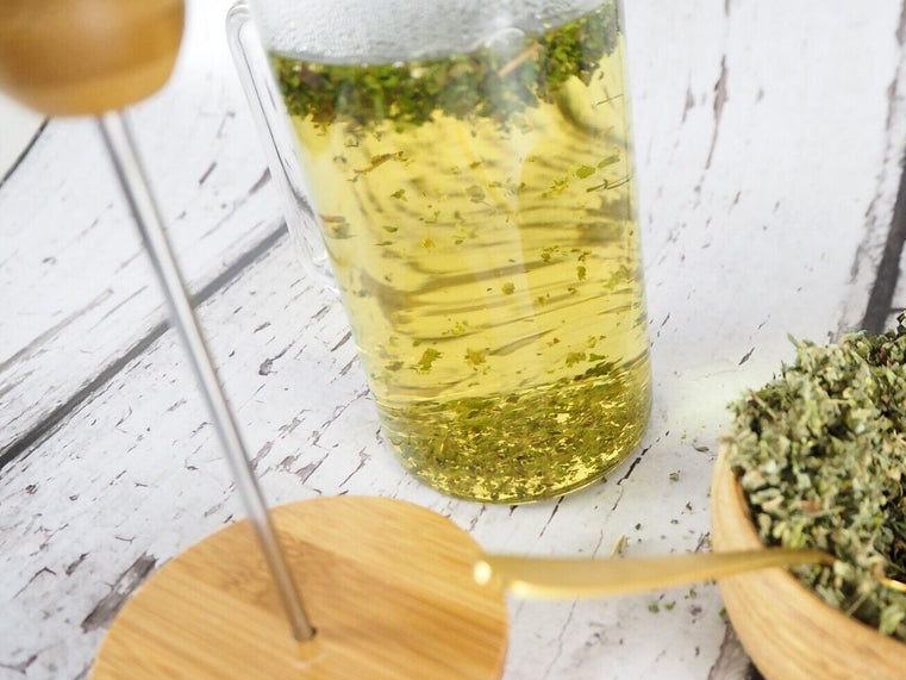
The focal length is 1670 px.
### Is the gold spoon seen at column 653, row 573 out past 6.3 inches from the camera? Answer yes or no.
yes

### depth from camera for the metal stirring rod seen at column 201, row 357
Round it.
15 inches

### please estimate depth for point column 444, row 400
Round it.
20 inches

### Any idea how far the gold spoon seen at column 653, row 573 is from the metal stirring rod seen at column 201, row 357? Round it.
5 inches

### Please tell me the depth of point column 63, row 105 as seen from the camera. Round it.
13 inches

### What distance separates point column 280, row 660 from the camera? Round it.
17 inches

### Could you estimate how far point column 248, row 637 is from the camera? Round it.
17 inches

### Any idea how far point column 248, row 637 is from point column 63, row 105? Round it.
6 inches

